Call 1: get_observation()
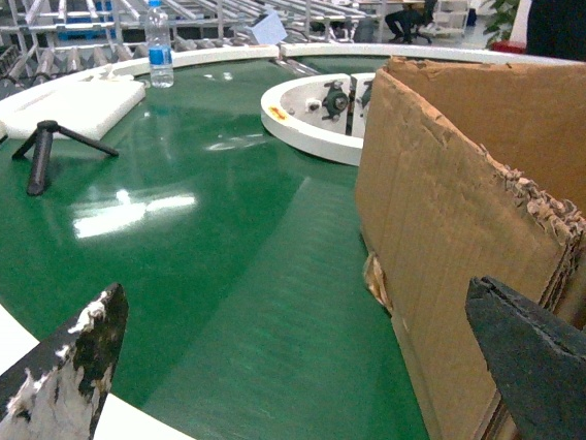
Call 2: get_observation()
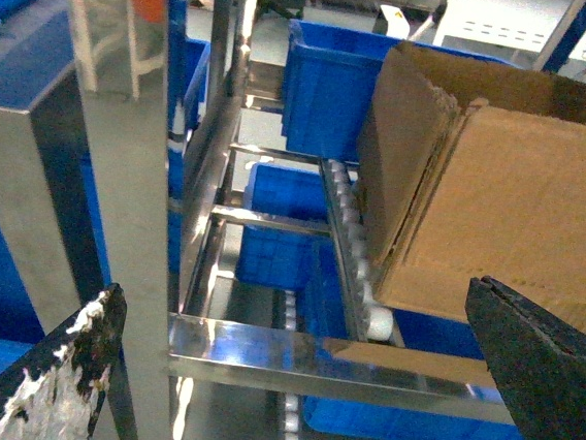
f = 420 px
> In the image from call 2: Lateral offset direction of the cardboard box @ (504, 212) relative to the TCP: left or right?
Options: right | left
right
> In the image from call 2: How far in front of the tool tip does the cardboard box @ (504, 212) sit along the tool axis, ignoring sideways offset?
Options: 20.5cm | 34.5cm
20.5cm
